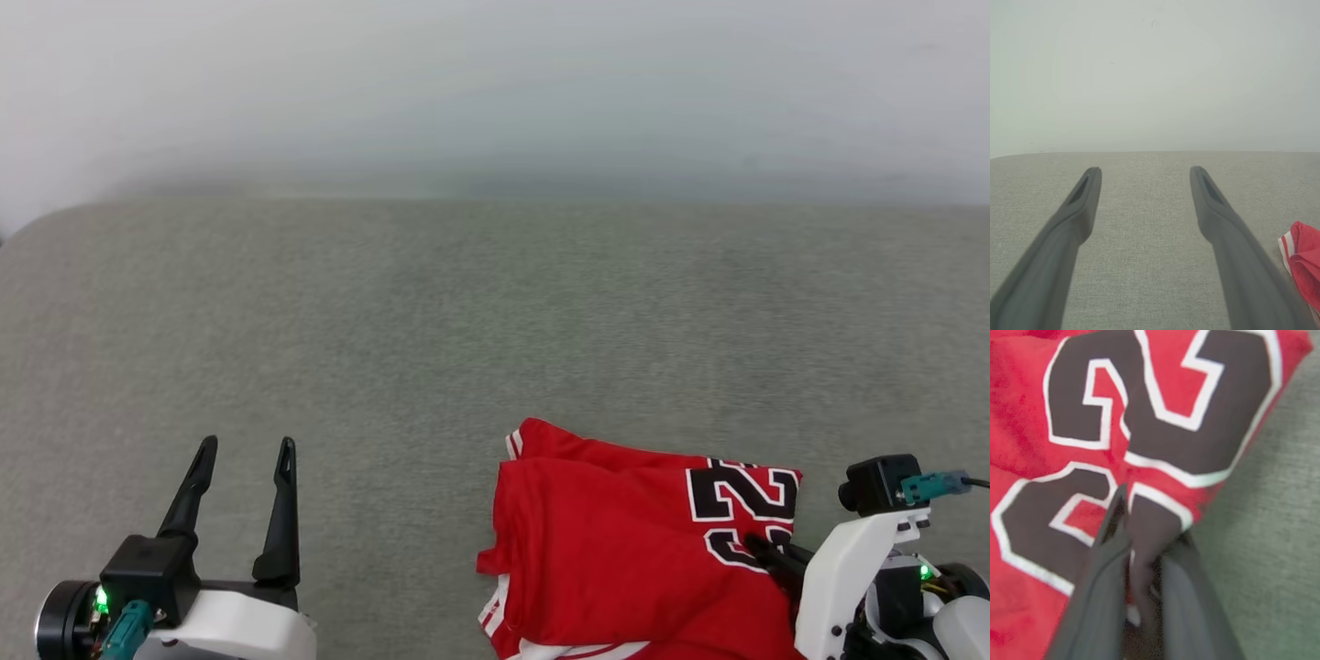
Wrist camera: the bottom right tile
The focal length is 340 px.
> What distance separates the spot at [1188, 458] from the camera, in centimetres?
around 7.6 cm
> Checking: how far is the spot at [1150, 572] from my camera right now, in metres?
around 0.078 m
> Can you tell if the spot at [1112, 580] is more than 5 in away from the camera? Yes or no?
no
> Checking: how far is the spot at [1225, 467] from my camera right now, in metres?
around 0.078 m
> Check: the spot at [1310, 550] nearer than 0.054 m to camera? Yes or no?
no
